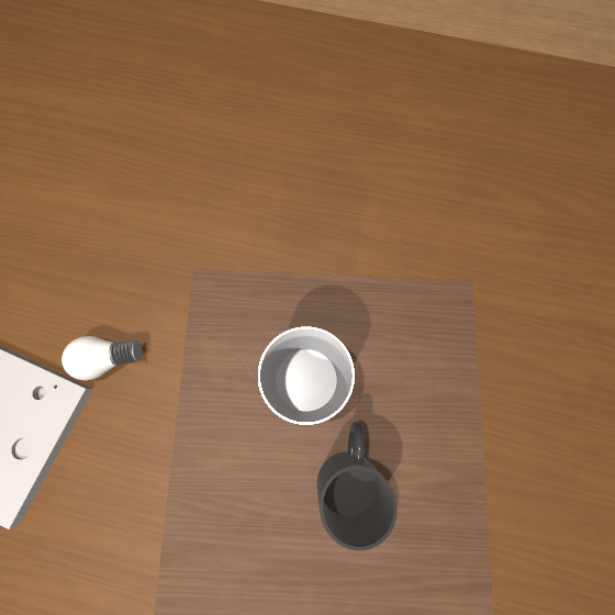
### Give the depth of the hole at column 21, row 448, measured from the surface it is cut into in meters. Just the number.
0.005

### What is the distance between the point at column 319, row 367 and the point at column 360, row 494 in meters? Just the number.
0.146

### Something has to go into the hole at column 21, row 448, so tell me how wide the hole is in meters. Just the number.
0.023

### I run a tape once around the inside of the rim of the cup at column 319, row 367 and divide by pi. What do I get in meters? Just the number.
0.080

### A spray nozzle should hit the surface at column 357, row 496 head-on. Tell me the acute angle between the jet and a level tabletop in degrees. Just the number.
90

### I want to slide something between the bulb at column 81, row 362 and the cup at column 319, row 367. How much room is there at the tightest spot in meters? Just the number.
0.152

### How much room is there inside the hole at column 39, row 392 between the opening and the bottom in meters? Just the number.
0.010

